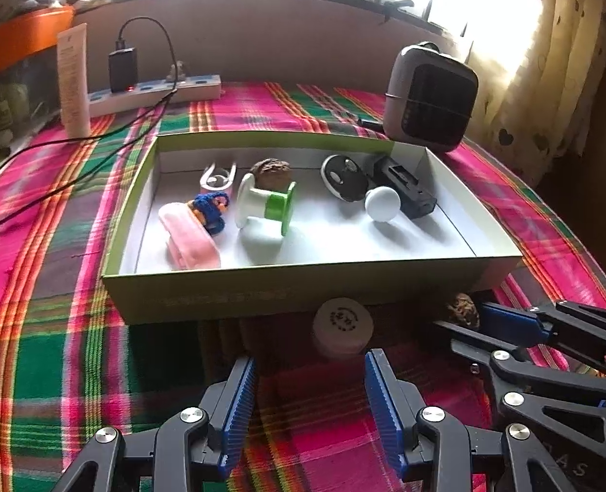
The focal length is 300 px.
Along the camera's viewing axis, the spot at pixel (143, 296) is 11.3 cm out.
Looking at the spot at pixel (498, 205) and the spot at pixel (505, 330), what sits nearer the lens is the spot at pixel (505, 330).
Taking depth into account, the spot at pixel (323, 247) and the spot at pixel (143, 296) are 10.9 cm apart.
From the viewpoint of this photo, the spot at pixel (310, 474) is 9.2 cm away.
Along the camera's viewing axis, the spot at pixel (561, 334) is 10.7 cm out.
